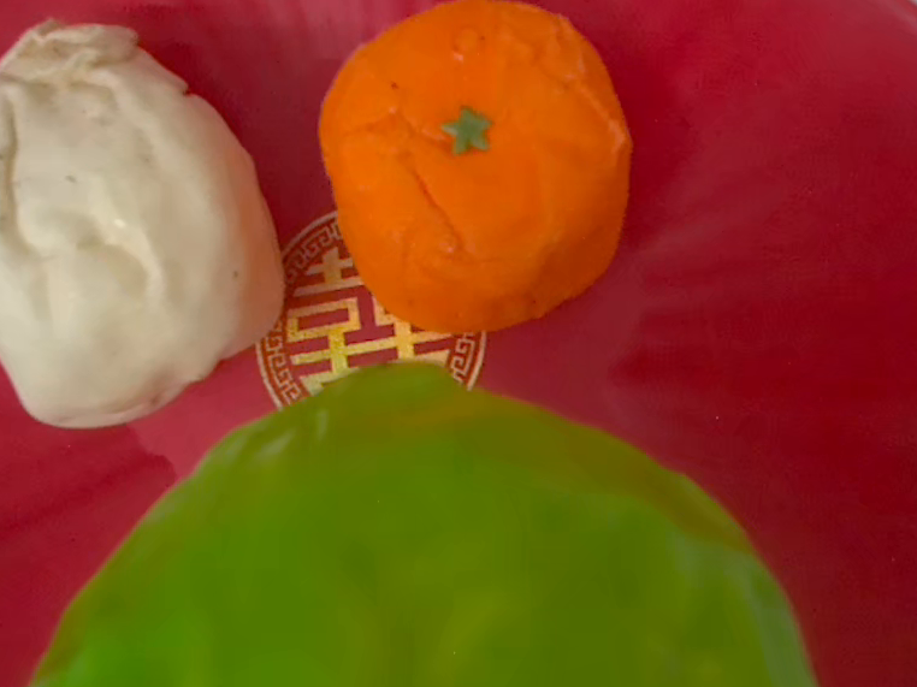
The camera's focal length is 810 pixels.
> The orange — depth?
15.6 cm
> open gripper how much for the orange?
6.0 cm
